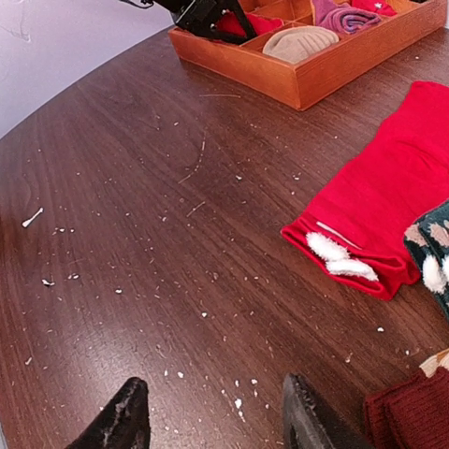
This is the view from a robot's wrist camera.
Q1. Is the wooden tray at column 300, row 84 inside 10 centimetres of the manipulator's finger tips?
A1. No

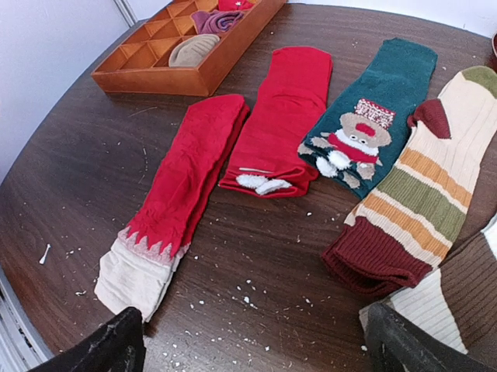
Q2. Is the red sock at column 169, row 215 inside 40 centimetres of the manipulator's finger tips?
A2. Yes

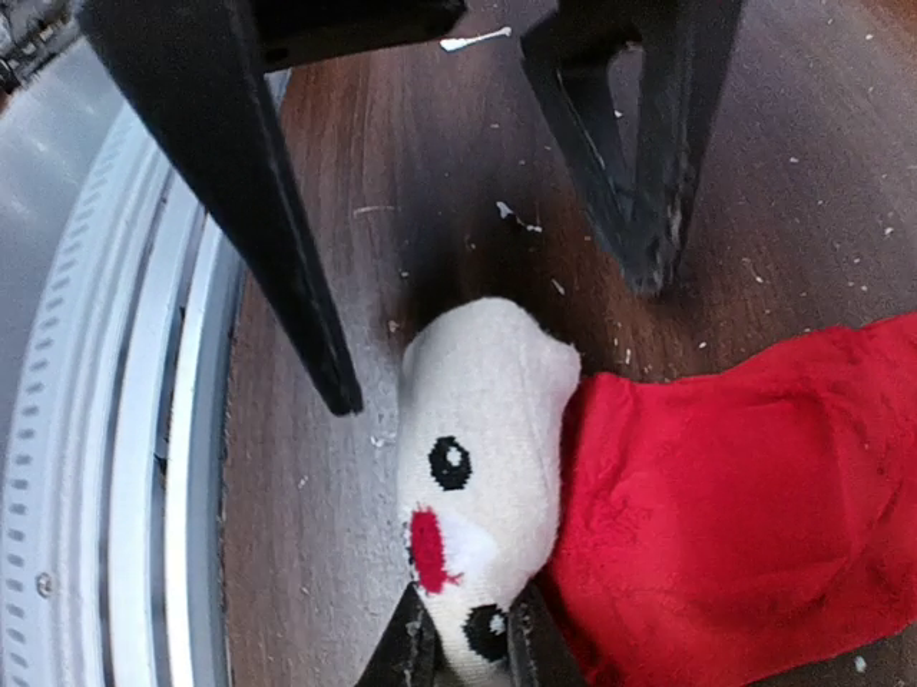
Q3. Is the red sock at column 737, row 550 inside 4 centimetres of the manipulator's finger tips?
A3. No

